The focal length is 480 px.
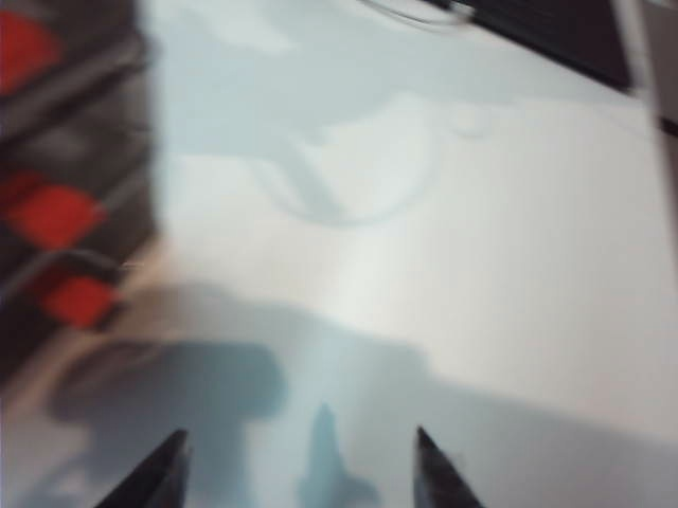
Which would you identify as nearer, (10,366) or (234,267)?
(10,366)

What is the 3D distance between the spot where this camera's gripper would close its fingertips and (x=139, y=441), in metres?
0.107

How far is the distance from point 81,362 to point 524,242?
9.62 inches

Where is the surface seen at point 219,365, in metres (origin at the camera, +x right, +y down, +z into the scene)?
(-0.053, 0.045, 0.198)

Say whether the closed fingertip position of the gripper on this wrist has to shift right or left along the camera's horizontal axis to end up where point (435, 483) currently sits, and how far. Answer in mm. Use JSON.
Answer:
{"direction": "right", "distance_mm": 24}

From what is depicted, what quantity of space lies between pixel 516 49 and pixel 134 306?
0.414 metres

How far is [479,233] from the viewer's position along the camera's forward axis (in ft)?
0.954

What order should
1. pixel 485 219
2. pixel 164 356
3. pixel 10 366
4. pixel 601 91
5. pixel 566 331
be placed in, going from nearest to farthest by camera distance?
pixel 10 366, pixel 164 356, pixel 566 331, pixel 485 219, pixel 601 91

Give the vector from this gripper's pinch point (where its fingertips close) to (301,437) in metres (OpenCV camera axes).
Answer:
(-0.009, 0.034, 0.096)

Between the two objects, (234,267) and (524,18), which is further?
(524,18)

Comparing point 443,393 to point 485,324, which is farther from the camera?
point 485,324

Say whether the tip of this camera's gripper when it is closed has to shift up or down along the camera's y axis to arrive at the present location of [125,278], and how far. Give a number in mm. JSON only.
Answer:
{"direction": "up", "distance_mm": 28}

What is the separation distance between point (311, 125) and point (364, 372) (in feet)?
0.540

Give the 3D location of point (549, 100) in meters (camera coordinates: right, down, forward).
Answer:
(0.173, -0.134, 0.415)

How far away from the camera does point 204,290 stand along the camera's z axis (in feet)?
0.709

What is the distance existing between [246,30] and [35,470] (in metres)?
0.297

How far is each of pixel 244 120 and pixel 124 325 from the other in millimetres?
146

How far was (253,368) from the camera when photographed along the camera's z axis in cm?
20.2

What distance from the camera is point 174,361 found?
0.637 feet

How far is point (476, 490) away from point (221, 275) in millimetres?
143

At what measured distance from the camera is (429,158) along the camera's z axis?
32.0 cm

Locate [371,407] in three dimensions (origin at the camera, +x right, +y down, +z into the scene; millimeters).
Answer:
(10, 65, 206)

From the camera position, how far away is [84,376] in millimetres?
181

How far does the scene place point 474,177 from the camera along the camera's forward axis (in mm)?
322

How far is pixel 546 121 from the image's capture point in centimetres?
39.3

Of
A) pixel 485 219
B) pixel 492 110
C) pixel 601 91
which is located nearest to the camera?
pixel 485 219

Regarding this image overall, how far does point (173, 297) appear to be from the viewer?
0.688 feet
